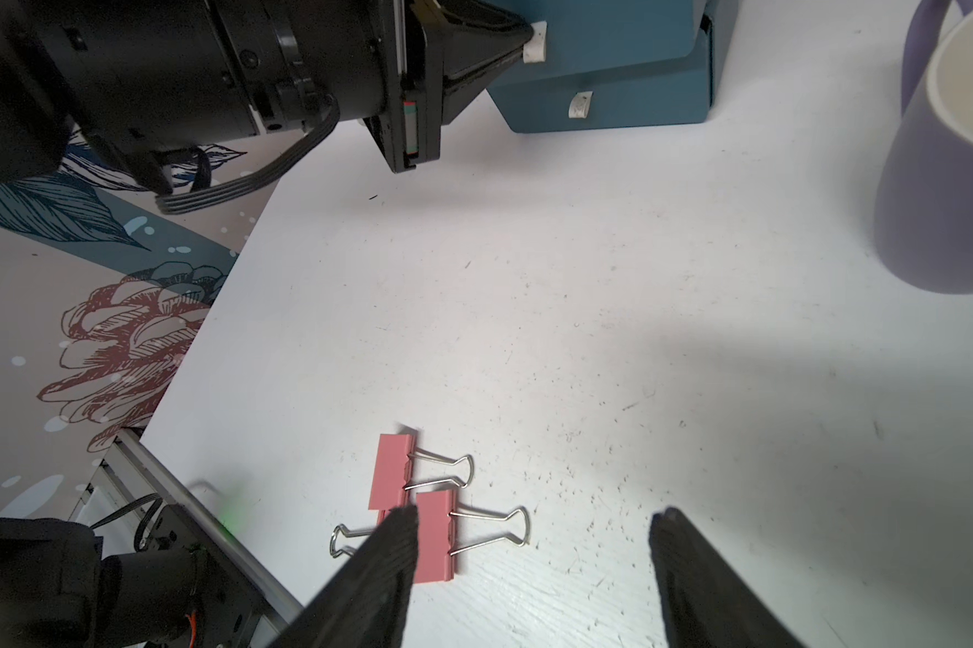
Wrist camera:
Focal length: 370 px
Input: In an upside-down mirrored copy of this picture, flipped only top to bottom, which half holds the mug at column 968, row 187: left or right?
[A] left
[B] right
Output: [B] right
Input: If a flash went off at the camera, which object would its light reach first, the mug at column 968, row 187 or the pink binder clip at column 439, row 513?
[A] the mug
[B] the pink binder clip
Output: [A] the mug
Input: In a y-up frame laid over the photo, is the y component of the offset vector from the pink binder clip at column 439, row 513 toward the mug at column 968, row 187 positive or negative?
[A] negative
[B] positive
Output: [B] positive
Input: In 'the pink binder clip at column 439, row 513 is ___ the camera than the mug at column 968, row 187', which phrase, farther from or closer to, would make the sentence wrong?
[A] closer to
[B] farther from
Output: [A] closer to
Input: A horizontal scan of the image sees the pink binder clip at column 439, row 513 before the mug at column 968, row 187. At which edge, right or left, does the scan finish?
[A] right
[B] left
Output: [A] right
